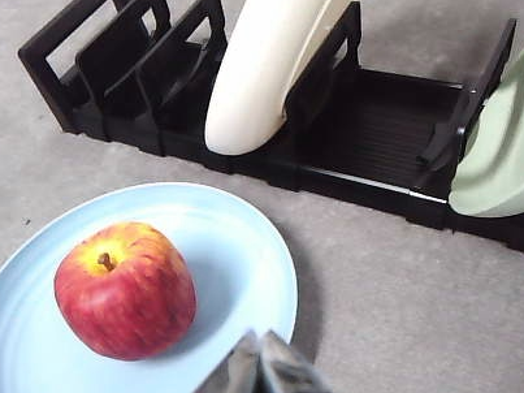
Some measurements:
(1) More than 3.8 centimetres wide: is that true of the apple at (124,290)? Yes or no?
Solution: Yes
(2) How far off is the apple at (124,290) from whoever took this picture? Reply in plain English.
Solution: 29.4 centimetres from the camera.
